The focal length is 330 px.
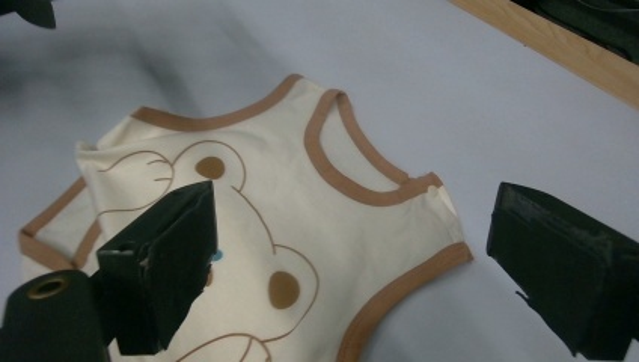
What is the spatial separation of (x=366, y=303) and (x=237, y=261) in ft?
0.289

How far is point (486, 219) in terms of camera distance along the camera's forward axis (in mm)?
230

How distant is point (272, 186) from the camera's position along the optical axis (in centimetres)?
25.0

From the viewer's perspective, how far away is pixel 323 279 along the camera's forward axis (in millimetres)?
209

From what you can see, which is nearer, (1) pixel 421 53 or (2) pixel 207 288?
(2) pixel 207 288

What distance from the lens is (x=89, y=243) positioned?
22.7 cm

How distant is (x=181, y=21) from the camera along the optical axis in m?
0.383

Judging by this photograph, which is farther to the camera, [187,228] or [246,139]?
[246,139]

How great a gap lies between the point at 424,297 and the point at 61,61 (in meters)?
0.422

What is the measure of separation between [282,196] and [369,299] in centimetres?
9.5

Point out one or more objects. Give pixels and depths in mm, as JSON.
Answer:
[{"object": "brown-bound shoulder straps", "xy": [421, 187], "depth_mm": 243}]

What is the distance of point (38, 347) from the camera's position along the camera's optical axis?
0.046 m

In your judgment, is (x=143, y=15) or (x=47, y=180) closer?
(x=47, y=180)

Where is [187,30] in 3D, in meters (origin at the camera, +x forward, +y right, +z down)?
(0.372, -0.150, -0.171)

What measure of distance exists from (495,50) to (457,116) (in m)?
0.112

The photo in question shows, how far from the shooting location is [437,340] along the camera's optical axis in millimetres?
189

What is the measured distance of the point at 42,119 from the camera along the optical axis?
11.81 inches

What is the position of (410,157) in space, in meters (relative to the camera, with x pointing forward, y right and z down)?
(0.262, 0.073, -0.018)
